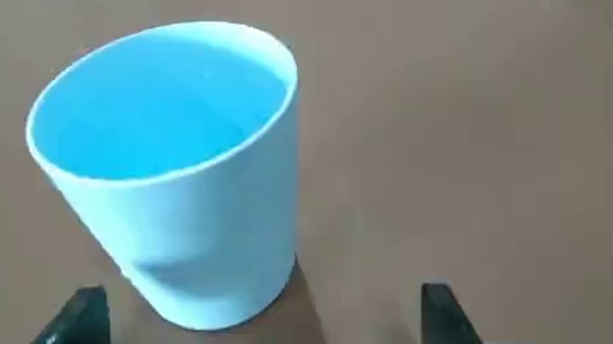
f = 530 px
[request] Per the end effector's camera, does it need to go up or down to point at the blue cup at (164, 135)?
[reply] up
[request] Quick one: lateral offset from the jaws to the blue cup at (164, 135)?
[reply] left 4.0cm
[request] Going 5cm along the direction the fingers point: short of the blue cup at (164, 135) still? (Y/N)
[reply] N
